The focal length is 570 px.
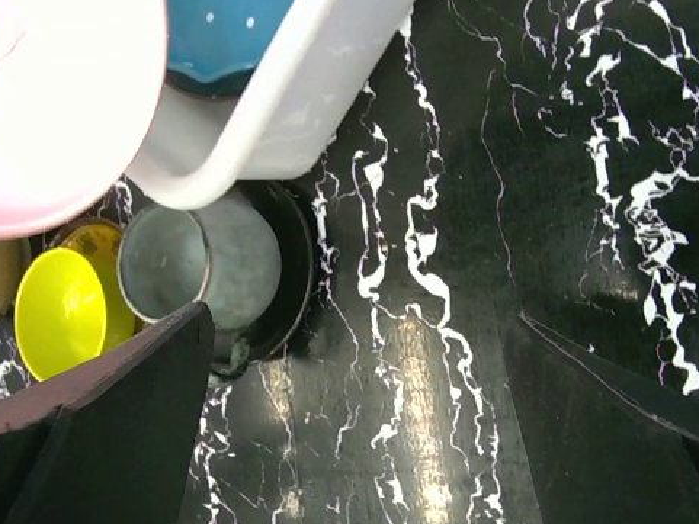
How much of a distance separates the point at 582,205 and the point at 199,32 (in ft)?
1.008

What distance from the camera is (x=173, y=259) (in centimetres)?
40.7

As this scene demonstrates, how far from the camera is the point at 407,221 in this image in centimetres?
38.3

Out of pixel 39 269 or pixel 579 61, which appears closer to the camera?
pixel 579 61

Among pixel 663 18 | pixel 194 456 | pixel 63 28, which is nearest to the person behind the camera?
pixel 63 28

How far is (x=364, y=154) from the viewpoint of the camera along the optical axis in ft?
1.312

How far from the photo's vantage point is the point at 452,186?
369 millimetres

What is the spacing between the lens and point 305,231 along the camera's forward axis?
0.402m

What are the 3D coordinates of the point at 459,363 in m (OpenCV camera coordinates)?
(0.070, 0.065, 0.362)

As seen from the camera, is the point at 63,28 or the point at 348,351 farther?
the point at 348,351

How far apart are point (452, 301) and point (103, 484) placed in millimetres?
295

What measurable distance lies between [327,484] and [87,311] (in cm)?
26.3

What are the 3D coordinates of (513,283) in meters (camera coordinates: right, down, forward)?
(0.101, 0.013, 0.349)

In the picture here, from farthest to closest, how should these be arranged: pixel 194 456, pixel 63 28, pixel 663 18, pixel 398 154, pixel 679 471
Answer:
pixel 194 456 → pixel 398 154 → pixel 663 18 → pixel 63 28 → pixel 679 471

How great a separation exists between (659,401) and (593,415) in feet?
0.034

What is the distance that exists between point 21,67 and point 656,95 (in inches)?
13.18

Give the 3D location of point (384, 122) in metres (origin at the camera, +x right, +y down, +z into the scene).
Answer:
(0.024, -0.097, 0.393)

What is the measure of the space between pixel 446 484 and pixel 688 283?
0.612 feet

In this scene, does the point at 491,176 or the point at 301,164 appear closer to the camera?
the point at 491,176

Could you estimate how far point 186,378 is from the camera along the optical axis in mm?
131

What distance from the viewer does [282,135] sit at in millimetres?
352

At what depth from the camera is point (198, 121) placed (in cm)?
42.0

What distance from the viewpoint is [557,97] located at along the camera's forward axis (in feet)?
1.115
